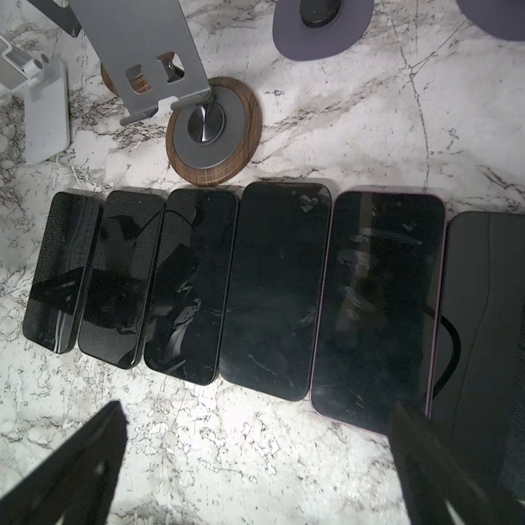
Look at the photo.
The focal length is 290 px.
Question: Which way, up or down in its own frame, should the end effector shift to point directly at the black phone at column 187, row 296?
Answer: Down.

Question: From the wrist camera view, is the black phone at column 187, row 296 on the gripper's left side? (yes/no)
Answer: Yes.

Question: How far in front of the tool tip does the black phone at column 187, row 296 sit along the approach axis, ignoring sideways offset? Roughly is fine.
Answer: 0.14 m.

